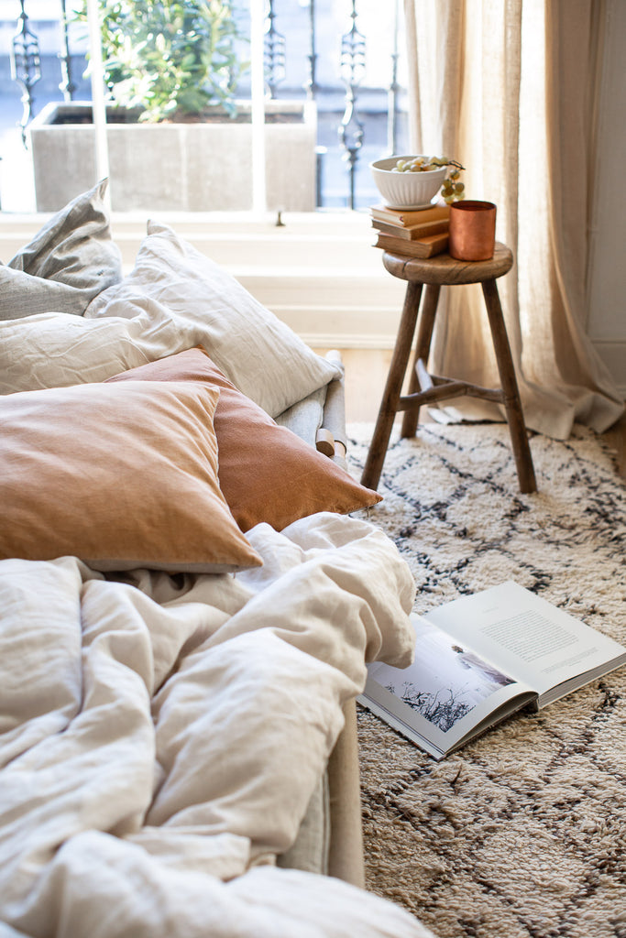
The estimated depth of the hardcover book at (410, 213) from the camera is 269.0 cm.
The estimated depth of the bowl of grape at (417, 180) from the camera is 269.0 cm.
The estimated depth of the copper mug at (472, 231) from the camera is 263.6 cm.
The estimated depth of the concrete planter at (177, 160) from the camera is 370.4 cm.
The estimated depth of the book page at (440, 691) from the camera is 221.9 cm.
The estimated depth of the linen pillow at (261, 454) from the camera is 209.6 cm.
